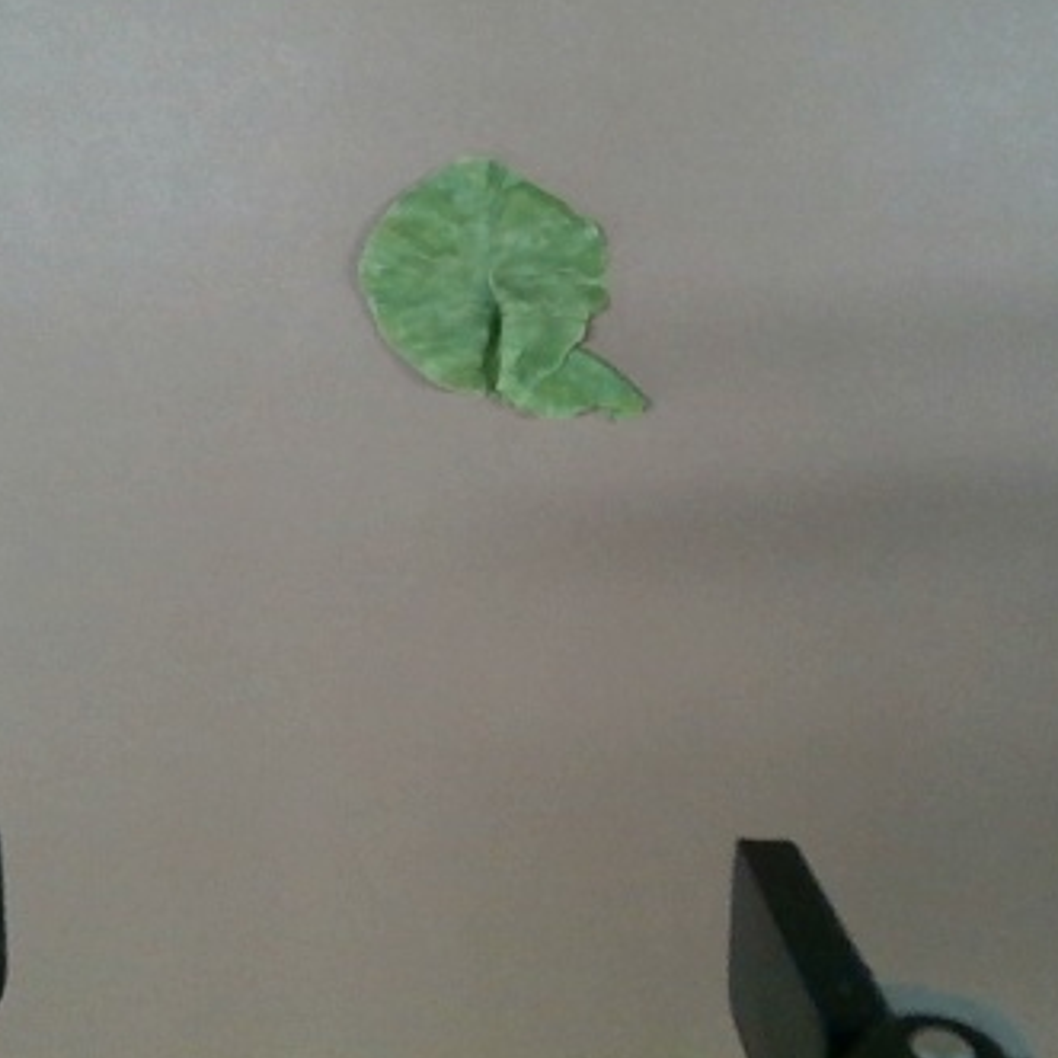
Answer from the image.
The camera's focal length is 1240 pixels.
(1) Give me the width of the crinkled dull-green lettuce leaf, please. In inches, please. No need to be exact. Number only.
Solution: 4
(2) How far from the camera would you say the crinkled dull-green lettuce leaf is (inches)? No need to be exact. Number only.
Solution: 23
